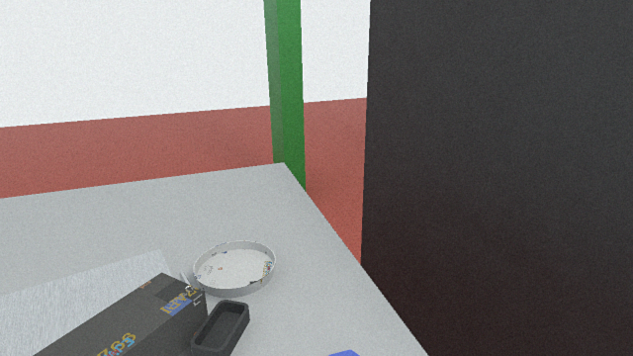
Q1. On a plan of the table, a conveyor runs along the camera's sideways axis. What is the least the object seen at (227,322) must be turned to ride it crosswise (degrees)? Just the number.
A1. 15

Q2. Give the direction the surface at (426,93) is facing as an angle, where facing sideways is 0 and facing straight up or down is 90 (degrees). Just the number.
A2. 0

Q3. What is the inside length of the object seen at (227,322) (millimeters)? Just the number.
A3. 63

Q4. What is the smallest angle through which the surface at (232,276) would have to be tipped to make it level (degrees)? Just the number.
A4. 0

